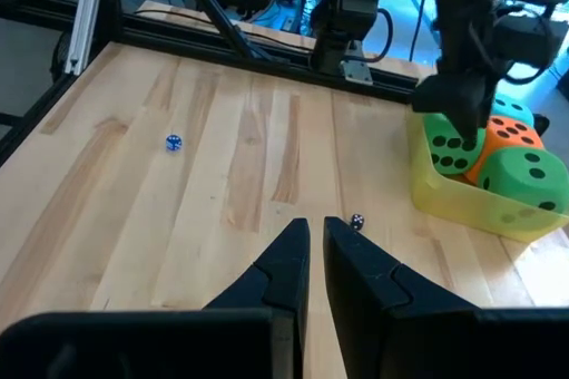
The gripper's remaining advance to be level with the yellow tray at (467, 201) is 31.7 centimetres.
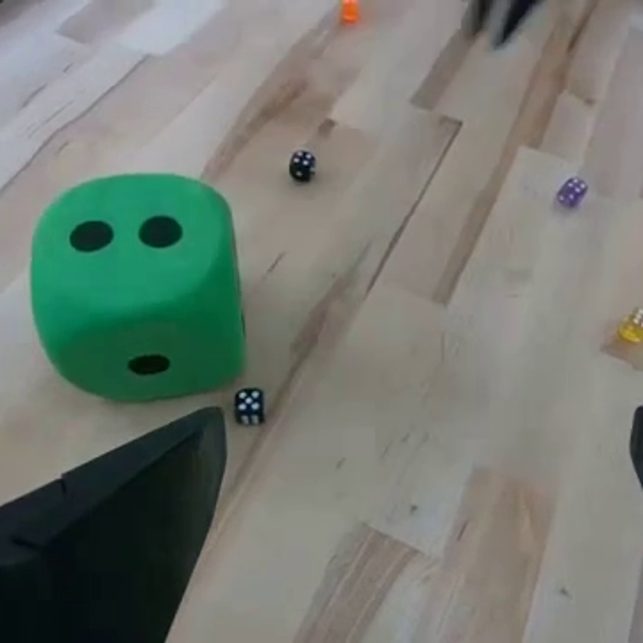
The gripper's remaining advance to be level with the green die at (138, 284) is 11.9 centimetres.
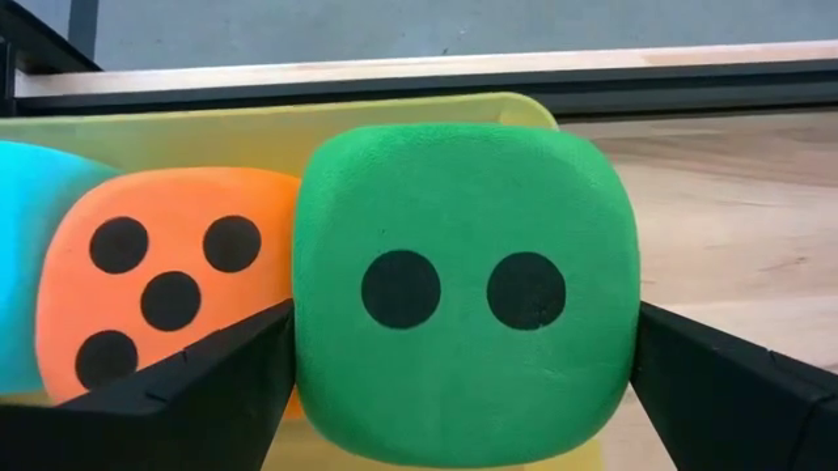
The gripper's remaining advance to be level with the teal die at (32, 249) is 1.5 centimetres.
